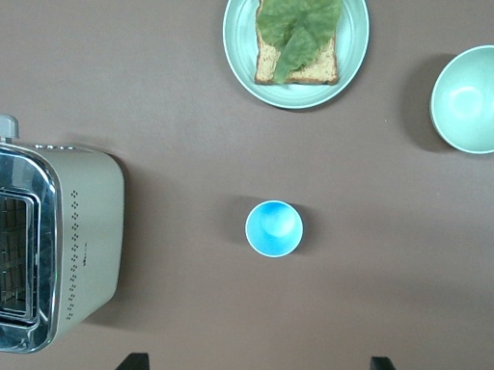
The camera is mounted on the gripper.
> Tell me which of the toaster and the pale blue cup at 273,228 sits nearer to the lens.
Should be the toaster.
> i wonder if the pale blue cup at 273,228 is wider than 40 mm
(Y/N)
Y
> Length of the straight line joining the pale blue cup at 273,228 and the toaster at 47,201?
Around 299 mm.
